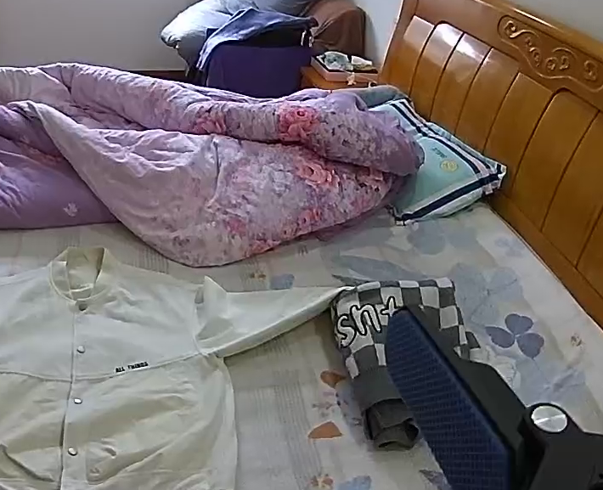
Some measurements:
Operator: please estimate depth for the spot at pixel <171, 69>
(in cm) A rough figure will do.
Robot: ~328 cm
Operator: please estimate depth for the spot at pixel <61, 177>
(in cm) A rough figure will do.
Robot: ~120 cm
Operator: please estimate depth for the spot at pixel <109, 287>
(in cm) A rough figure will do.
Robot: ~105 cm
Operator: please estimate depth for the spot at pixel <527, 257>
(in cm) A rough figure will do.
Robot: ~137 cm
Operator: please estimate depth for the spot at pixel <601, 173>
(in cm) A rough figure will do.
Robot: ~116 cm
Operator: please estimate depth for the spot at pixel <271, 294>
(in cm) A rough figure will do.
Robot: ~114 cm
